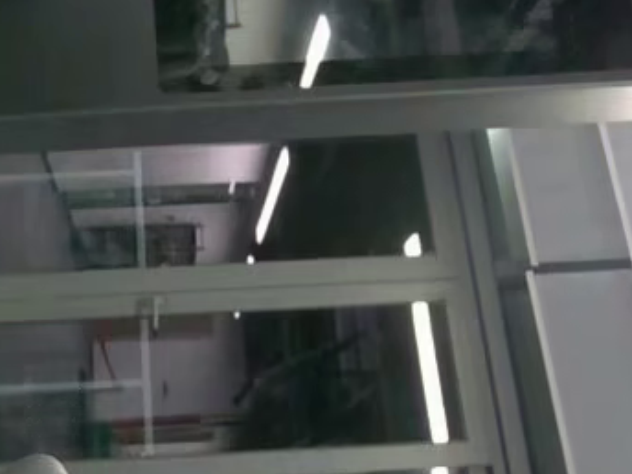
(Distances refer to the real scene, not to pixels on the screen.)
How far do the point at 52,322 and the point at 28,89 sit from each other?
297.7 cm

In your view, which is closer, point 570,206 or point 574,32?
point 574,32

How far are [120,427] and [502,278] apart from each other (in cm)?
157.4

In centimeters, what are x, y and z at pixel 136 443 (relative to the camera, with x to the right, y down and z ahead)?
(-68.5, 79.5, 302.9)

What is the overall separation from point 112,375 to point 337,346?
89.3 centimetres

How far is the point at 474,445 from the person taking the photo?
3026 mm

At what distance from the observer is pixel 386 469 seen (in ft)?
9.77

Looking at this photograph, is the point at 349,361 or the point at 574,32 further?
the point at 349,361

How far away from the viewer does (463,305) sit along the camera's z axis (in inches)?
128.48

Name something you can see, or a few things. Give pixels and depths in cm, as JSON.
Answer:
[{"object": "machine column", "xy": [112, 15], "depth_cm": 39.7}]

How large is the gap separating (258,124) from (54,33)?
4.30 inches

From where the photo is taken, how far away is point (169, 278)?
3.18m

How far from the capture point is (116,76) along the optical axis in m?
0.39

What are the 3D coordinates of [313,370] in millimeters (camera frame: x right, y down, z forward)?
(-19, 522, 3214)

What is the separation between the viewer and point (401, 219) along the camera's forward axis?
3.50m

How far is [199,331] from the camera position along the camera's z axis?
3.23 meters

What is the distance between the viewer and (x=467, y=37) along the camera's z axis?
1.392ft
